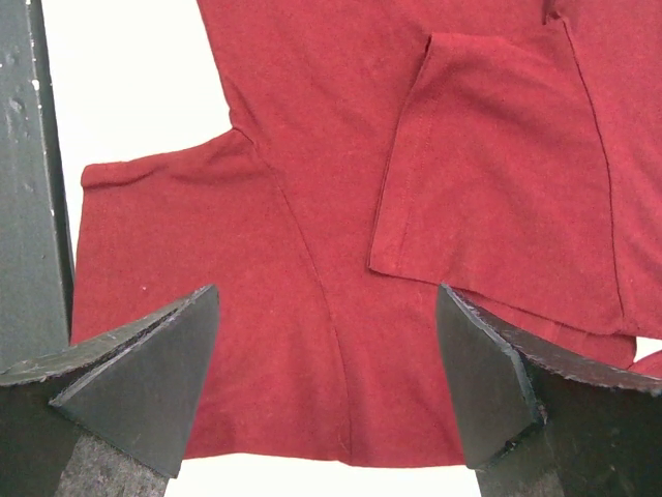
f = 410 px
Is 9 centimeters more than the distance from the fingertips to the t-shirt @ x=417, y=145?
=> No.
